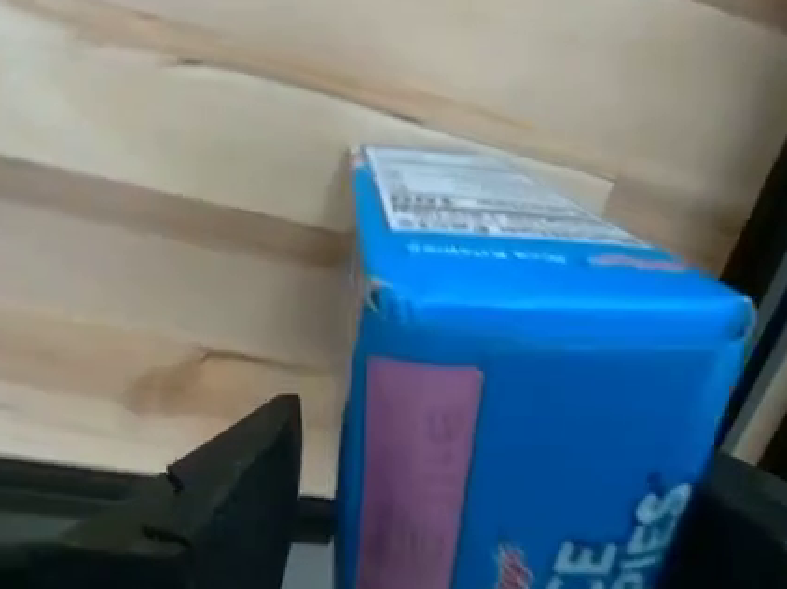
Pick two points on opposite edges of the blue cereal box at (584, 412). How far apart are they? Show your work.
Actual span ≈ 4.1 cm
Opposite edges: (347, 399), (720, 420)
Span in the image = √((720 − 347)² + (420 − 399)²) = 374 px
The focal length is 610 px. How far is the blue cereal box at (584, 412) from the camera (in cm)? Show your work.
Depth = focal length × actual span ÷ span in the image = 610 × 4.1 ÷ 374 = 6.7 cm
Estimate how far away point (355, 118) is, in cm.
16.2
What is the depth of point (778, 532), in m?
0.060
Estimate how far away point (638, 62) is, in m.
0.167
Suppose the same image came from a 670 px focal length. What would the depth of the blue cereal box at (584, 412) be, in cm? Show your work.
Depth = focal length × actual span ÷ span in the image = 670 × 4.1 ÷ 374 = 7.3 cm
